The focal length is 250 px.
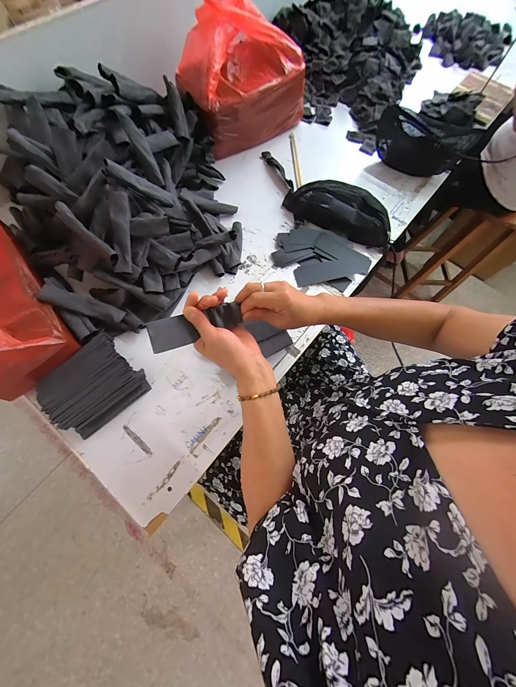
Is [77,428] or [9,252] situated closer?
[77,428]

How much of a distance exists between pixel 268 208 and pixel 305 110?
1.524 ft

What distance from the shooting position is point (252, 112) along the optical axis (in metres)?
0.68

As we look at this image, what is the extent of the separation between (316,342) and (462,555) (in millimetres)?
561

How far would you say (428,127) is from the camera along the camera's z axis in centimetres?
70.2

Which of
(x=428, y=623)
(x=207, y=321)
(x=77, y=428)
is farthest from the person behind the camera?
(x=77, y=428)

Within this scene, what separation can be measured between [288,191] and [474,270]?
124.0cm

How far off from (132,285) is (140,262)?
5.1 centimetres

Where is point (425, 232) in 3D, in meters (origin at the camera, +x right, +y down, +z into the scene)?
(0.923, -0.609, 1.365)

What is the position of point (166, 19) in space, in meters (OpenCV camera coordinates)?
(-0.255, -0.905, 0.693)

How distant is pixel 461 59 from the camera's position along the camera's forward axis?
1.00 meters

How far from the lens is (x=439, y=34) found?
3.345 ft

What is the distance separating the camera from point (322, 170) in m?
0.88

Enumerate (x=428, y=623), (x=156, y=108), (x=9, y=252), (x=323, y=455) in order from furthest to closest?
(x=156, y=108) → (x=9, y=252) → (x=323, y=455) → (x=428, y=623)

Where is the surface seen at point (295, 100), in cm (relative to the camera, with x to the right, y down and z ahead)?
(11.5, -75.4, 76.8)

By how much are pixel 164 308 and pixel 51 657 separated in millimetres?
1414

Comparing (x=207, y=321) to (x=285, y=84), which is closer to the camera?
(x=207, y=321)

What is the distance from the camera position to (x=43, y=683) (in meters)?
0.90

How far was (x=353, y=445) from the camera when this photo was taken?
0.26 meters

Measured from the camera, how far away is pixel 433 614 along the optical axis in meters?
0.14

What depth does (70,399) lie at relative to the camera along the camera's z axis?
47.3cm

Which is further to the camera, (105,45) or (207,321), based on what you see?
(105,45)

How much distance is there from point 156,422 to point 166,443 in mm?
45
